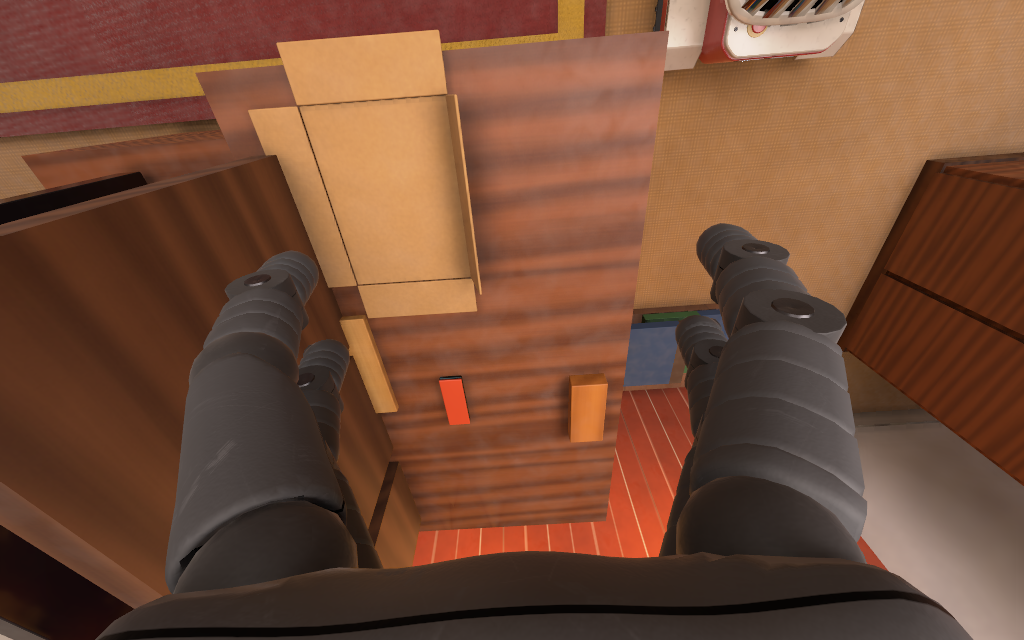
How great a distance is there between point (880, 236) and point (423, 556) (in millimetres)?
1995

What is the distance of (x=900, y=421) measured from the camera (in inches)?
71.39

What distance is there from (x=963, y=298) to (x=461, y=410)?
5.286ft

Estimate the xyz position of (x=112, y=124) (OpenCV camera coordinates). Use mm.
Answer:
(-1206, -590, 1088)

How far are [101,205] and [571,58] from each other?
37.6cm

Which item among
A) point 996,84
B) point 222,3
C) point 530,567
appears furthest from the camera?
point 996,84

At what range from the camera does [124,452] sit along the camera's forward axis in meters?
0.218

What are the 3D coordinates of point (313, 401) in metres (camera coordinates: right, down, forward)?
(-0.062, 0.025, 0.113)

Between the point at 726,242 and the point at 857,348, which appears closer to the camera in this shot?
the point at 726,242

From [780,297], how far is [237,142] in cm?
49.2

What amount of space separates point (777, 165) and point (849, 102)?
23.6cm

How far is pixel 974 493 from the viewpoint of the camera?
1510 millimetres

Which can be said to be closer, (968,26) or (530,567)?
(530,567)

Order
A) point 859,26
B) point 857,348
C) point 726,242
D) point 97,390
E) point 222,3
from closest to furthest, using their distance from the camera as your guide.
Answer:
1. point 726,242
2. point 97,390
3. point 222,3
4. point 859,26
5. point 857,348

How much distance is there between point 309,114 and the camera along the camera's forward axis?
0.362m

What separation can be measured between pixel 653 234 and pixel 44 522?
1.442 metres

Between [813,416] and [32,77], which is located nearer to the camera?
[813,416]

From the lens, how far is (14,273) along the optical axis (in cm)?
17.5

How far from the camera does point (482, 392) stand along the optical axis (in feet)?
1.896

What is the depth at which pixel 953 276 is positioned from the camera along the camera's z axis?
1154mm

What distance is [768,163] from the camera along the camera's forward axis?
1207 millimetres

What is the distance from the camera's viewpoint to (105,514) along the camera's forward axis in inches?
8.10

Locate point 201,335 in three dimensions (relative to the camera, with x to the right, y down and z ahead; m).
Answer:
(-0.237, 0.012, 0.275)
